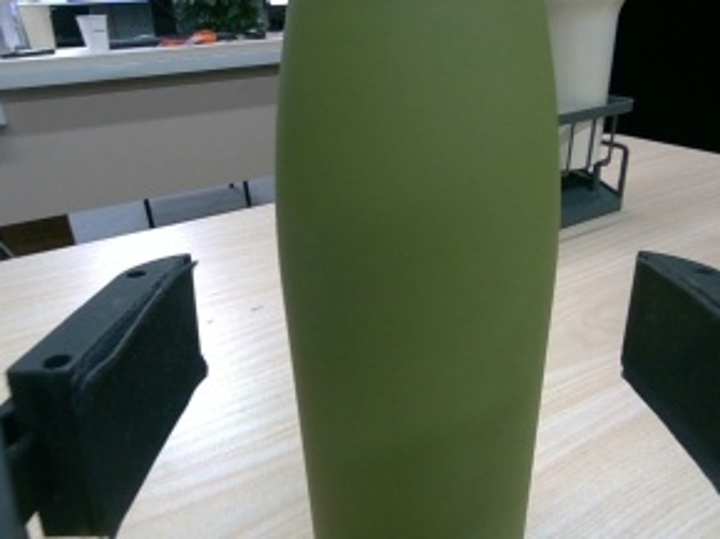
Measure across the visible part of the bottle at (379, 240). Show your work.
Real size ≈ 6.5 cm
Opposite edges: (279, 240), (557, 240)
Apparent size = 557 − 279 = 278 px
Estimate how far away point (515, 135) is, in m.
0.108
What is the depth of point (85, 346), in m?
0.069
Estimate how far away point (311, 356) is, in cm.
13.3
